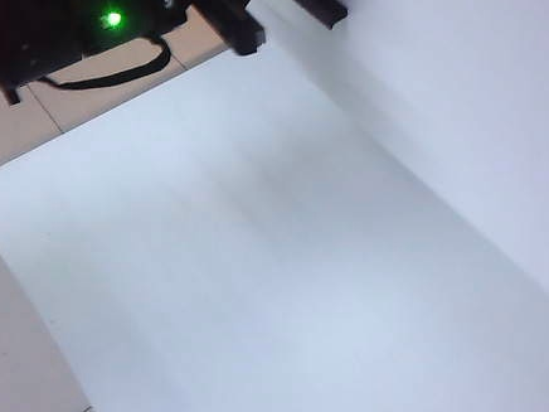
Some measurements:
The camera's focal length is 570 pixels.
Can you tell how far point x=207, y=185 is from the camera?
(A) 56.4 centimetres
(B) 14.5 centimetres
(C) 7.4 centimetres
(D) 28.6 centimetres
Answer: A
Which sits further from the lens, point x=431, y=265 or point x=238, y=92?
(A) point x=238, y=92
(B) point x=431, y=265
Answer: A
Please tell me whether point x=236, y=221 or point x=529, y=362 is farther from the camera.
(A) point x=529, y=362
(B) point x=236, y=221
Answer: B
So how far away from us is the white table near x=265, y=287 in this picture?
(A) 72.1 centimetres
(B) 50.1 centimetres
(C) 103.9 centimetres
Answer: B
If you measured straight from the white table near x=265, y=287 to point x=236, y=221 with a ruler, what would you get?
(A) 7.5 centimetres
(B) 3.8 centimetres
Answer: A
